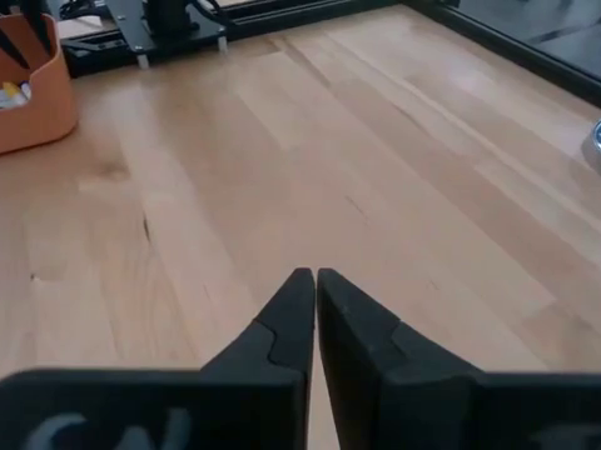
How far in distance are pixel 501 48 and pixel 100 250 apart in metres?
0.536

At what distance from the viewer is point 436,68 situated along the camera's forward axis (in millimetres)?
516

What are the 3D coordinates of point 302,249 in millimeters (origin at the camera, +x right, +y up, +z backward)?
(1, -19, -314)

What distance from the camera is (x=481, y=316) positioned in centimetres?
27.9

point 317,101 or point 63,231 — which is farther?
point 317,101

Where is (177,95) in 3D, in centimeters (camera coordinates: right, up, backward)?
(-14.3, 15.0, -46.4)

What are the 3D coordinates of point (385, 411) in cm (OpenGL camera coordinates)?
(1.3, -2.8, -6.1)

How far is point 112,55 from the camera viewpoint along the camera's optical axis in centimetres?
49.7

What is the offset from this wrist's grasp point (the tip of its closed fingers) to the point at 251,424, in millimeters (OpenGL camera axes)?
(-9, 1, 75)

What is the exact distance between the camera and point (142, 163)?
0.380 meters

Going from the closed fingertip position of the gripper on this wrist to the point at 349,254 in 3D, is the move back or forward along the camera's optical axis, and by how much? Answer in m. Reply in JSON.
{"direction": "forward", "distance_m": 0.203}

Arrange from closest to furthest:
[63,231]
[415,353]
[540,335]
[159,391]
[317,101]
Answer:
[159,391] < [415,353] < [540,335] < [63,231] < [317,101]

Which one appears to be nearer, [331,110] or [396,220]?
[396,220]

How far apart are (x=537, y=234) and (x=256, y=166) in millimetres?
243

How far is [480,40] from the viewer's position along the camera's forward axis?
1.840 ft

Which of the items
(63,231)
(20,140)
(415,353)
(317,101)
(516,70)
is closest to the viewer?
(415,353)

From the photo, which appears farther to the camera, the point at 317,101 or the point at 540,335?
the point at 317,101

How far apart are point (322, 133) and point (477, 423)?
1.302ft

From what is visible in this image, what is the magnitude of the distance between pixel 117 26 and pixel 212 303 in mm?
465

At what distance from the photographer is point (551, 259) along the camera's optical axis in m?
0.315

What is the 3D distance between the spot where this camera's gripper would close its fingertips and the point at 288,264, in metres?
0.196

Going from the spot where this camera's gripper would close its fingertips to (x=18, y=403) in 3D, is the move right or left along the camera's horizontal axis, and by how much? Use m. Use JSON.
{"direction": "left", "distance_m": 0.029}

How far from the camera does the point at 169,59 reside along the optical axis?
523 millimetres

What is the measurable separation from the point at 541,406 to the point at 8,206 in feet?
1.340

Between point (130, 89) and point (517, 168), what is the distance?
0.425 metres

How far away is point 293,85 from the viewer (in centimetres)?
48.3

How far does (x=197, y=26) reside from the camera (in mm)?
532
